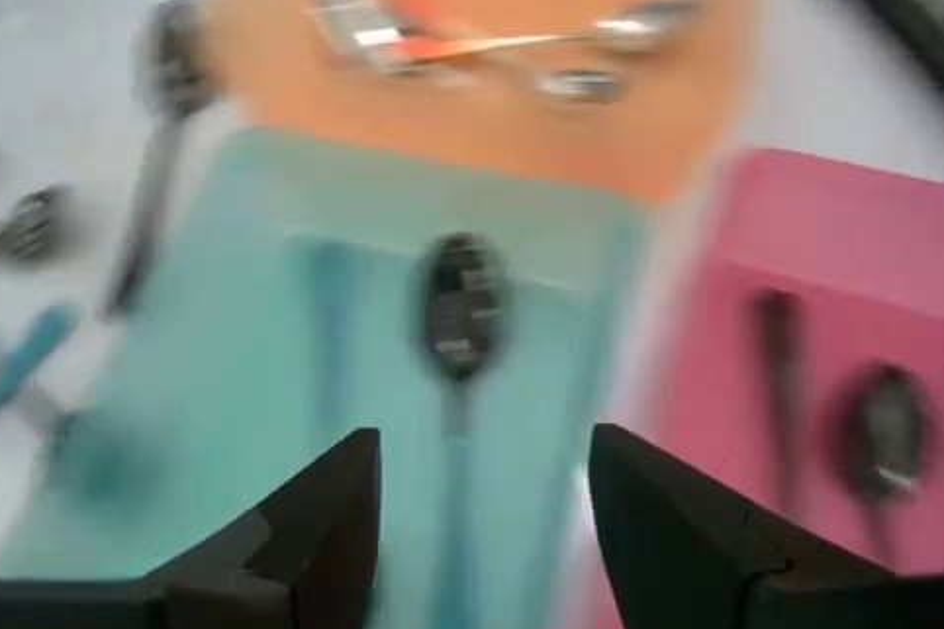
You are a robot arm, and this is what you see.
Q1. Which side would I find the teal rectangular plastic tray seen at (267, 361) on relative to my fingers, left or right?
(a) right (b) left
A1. b

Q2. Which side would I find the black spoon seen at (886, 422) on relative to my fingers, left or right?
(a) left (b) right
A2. b

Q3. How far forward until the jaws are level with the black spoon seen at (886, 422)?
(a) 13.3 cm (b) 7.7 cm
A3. a

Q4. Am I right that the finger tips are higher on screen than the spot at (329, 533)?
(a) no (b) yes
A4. b

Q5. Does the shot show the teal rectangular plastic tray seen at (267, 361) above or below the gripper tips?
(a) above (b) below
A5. a

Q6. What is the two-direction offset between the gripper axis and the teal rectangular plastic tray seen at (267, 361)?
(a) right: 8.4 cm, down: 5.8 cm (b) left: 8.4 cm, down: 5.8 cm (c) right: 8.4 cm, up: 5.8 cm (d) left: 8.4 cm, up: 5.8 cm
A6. b

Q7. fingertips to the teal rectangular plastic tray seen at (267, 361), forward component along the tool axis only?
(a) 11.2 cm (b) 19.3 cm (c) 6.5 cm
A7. b

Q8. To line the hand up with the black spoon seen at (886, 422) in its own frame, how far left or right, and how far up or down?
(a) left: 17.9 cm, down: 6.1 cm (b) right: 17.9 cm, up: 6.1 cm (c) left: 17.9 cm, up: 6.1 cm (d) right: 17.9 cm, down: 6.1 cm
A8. d

